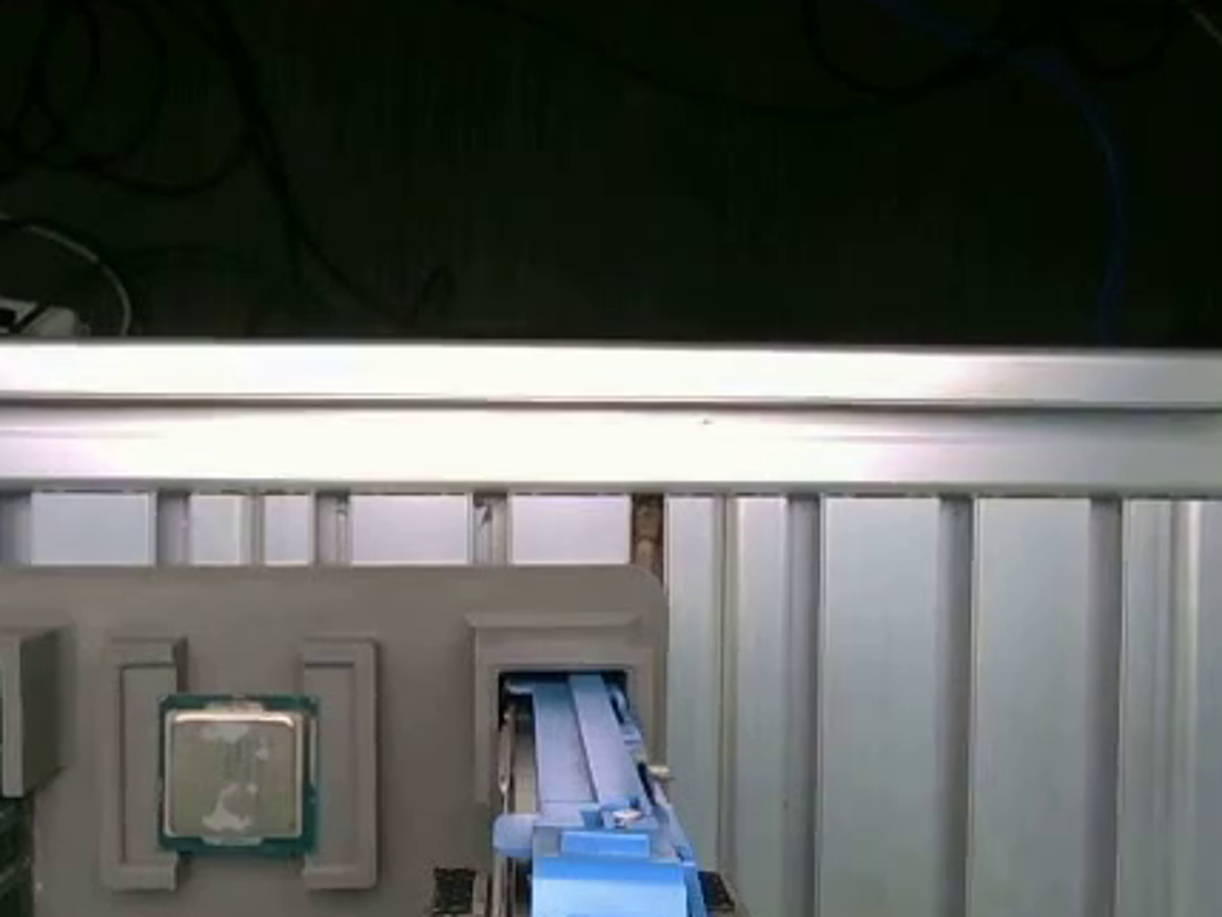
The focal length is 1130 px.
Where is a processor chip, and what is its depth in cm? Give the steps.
Position in the image: (237, 795)
Opposite edges: (237, 699), (237, 852)
Apparent size = 852 − 699 = 153 px
Actual size ≈ 3.6 cm
Depth = focal length × actual size / apparent size = 1130 × 3.6 / 153 = 26.6 cm
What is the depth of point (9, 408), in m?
0.281
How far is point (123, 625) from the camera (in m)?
0.271
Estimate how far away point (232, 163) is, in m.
1.097
